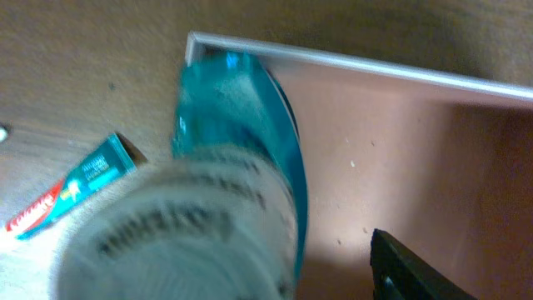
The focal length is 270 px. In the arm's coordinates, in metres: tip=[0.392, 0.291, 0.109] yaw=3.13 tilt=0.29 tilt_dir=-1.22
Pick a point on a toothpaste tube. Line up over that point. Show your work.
Toothpaste tube: at (108, 163)
Where the gripper would land: (280, 170)
Error right in the picture ≈ -0.136 m
Error up in the picture ≈ 0.003 m
Picture right, in the arm's axes = (cos(yaw), sin(yaw)) = (cos(3.13), sin(3.13)) = (-1.000, 0.012)
Picture up, in the arm's axes = (-sin(yaw), cos(yaw)) = (-0.012, -1.000)
Move = error right × picture right + error up × picture up = -0.136 × (-1.000, 0.012) + 0.003 × (-0.012, -1.000) = (0.136, -0.005) m
Target = tip + move = (0.392, 0.291) + (0.136, -0.005) = (0.528, 0.286) m
Distance to move = √(0.136² + (-0.005)²) = 0.136 m
Lined up before moving (within 0.02 m)? 0.136 ≥ 0.02, so no
